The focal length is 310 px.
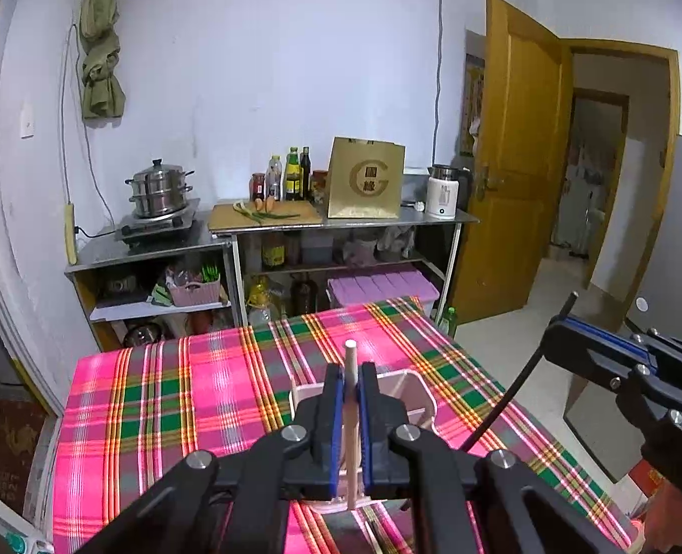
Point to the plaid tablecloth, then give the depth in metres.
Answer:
(178,398), 0.425 metres

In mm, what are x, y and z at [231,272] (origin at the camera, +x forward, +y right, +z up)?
(1135, -422, 21)

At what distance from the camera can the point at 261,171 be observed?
1.411m

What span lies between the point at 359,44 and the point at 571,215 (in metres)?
3.205

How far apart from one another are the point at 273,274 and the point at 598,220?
3.852 metres

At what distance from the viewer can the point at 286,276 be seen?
161.9 centimetres

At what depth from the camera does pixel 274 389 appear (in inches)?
18.44

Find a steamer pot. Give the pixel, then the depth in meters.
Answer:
(157, 191), 1.014 meters

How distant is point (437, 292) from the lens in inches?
59.52

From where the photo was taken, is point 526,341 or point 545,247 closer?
point 526,341

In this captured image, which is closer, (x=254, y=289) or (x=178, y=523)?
(x=178, y=523)

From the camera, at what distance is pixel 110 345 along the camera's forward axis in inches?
44.47

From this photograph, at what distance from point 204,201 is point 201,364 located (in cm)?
111.4

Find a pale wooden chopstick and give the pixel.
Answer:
(351, 429)

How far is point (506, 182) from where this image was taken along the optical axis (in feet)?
4.607

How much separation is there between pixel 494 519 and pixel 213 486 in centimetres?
6.6

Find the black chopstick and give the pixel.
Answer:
(513, 389)

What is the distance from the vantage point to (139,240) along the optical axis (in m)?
0.984

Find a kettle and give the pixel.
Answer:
(446, 191)

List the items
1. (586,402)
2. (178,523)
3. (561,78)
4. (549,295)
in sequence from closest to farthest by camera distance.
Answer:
(178,523) → (586,402) → (561,78) → (549,295)

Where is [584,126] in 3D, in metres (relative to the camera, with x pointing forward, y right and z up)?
(2.407, 2.789, 1.793)

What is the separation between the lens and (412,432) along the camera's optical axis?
75 millimetres

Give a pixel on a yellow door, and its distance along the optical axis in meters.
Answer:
[518, 163], 1.378 meters
